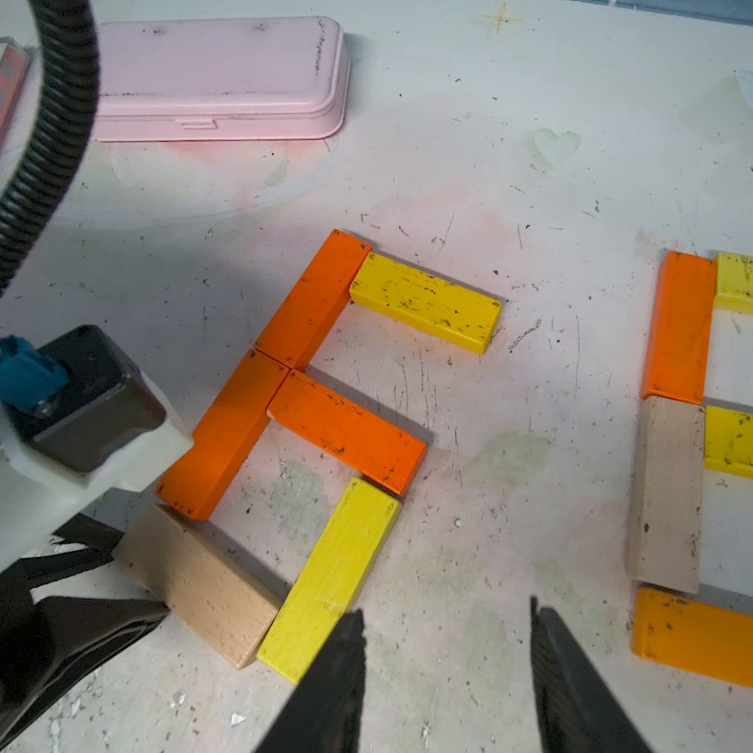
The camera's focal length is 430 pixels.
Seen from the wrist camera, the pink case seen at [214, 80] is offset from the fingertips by 164 mm to the left.
